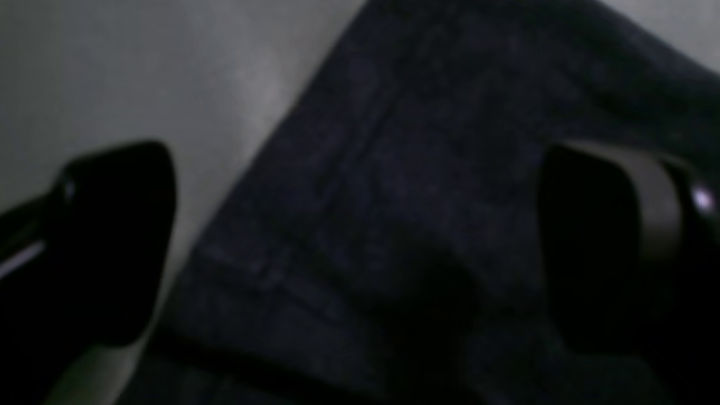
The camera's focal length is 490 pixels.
In this image, is the point at (84, 151) over 90 mm away from the camera?
yes
distance camera the point at (182, 176)
Report lengths in mm. No need to be exact.
146 mm.
Determine whether the point at (20, 61) is positioned at a distance of less than 300 mm from the camera.
yes
Is the point at (696, 56) or the point at (287, 226) the nearer one?
I'd say the point at (287, 226).
Along the viewing direction, how far away is the point at (421, 48), in mm? No need to be exact.
It's 163 mm away.
Tell me the distance between the point at (696, 56) and the point at (421, 48). Report lengths in mm. No need to be exact.
Roughly 109 mm in a straight line.
How far away does the point at (270, 124) sit from the point where this was shot, in mm? No need to be exact.
Roughly 153 mm from the viewpoint.
